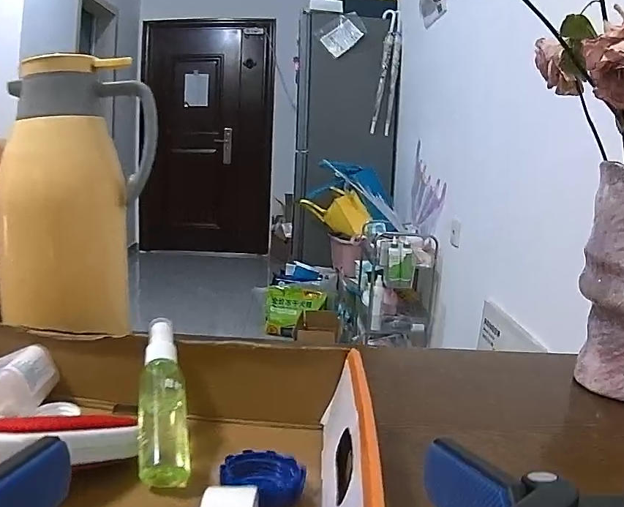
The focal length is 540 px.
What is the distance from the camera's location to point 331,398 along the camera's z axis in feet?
1.351

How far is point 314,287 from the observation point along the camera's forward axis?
2840 millimetres

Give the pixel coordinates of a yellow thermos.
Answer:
(61,210)

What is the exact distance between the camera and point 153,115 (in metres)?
0.502

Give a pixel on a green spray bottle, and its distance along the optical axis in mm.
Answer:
(164, 414), 330 mm

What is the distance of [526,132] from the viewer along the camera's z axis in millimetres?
1321

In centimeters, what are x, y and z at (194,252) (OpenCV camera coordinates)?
(-105.4, -1.9, 482.8)

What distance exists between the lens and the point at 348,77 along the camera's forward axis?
9.688 ft

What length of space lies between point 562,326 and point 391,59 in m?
2.210

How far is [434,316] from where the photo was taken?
2091 millimetres

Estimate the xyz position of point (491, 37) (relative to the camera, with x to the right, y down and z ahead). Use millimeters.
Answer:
(565, -675, 1539)

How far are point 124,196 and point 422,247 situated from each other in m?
1.643

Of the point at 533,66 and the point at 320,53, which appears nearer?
the point at 533,66

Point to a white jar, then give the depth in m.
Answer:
(5, 382), 0.341 m

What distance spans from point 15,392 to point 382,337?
1891mm

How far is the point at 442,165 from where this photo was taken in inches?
82.42

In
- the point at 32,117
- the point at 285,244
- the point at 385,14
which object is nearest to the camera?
the point at 32,117

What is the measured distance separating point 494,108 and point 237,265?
10.557ft

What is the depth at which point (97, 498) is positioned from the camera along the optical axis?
29.9cm

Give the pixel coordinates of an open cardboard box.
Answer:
[350, 430]

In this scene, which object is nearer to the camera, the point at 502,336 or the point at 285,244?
the point at 502,336

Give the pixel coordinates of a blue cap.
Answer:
(262, 474)
